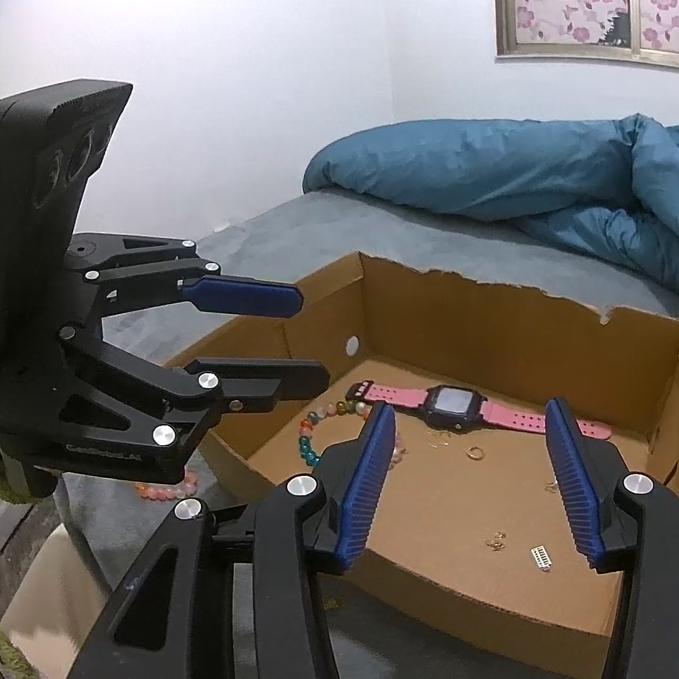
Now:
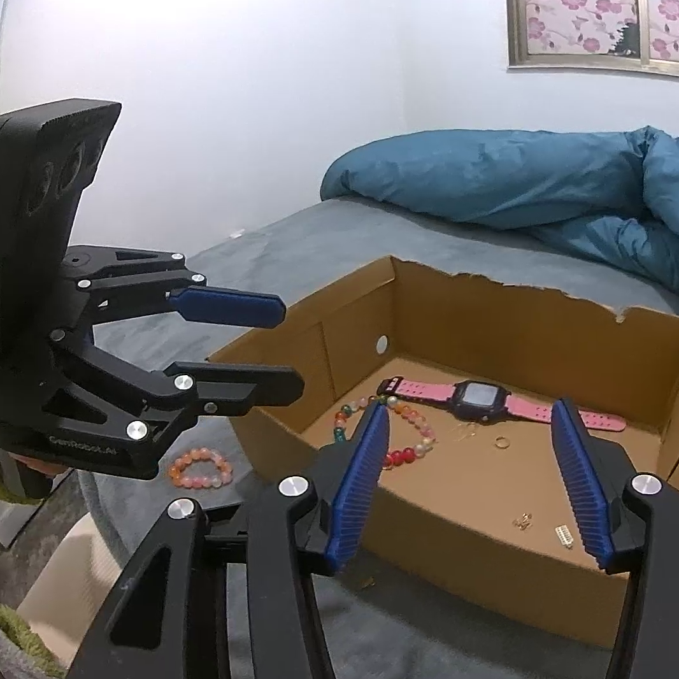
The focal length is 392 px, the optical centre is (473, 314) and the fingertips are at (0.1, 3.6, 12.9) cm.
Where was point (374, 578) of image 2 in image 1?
[337, 601]
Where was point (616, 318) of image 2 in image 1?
[600, 319]
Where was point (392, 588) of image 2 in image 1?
[353, 612]
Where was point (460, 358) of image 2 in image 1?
[434, 361]
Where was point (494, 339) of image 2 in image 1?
[469, 340]
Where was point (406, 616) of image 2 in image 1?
[368, 642]
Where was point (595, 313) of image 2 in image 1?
[577, 313]
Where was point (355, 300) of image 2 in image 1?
[322, 299]
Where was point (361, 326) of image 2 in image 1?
[328, 327]
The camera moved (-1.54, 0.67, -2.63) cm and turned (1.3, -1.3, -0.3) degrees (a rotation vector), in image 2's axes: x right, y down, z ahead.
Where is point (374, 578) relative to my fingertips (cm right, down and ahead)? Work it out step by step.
Match in image 1: (337, 601)
Lens distortion: too large to triangulate
Depth ≈ 20.1 cm
Right of the camera ≈ -6.3 cm
Down from the camera ≈ 16.7 cm
From the fingertips = (right, down, depth) − fingertips = (-6.3, 16.7, 20.1) − (0.1, 3.6, 12.9) = (-6.4, 13.1, 7.2) cm
Between the fingers? no
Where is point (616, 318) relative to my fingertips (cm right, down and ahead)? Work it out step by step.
Match in image 1: (600, 319)
Lens distortion: too large to triangulate
Depth ≈ 30.1 cm
Right of the camera ≈ 11.5 cm
Down from the camera ≈ 0.3 cm
From the fingertips = (right, down, depth) − fingertips = (11.5, 0.3, 30.1) − (0.1, 3.6, 12.9) = (11.4, -3.3, 17.2) cm
Between the fingers? no
